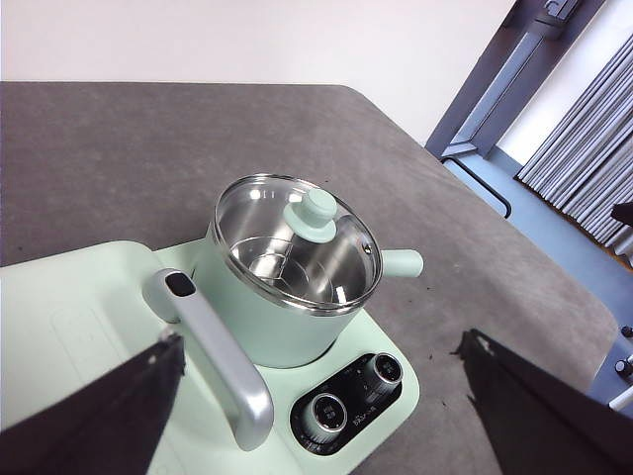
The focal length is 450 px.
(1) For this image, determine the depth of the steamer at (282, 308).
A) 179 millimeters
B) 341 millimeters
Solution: B
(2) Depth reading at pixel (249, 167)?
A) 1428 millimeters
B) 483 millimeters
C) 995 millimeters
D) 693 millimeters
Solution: D
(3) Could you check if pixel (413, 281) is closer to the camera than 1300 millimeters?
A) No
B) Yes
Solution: B
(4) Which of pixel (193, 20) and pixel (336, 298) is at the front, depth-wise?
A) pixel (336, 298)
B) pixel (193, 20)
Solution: A
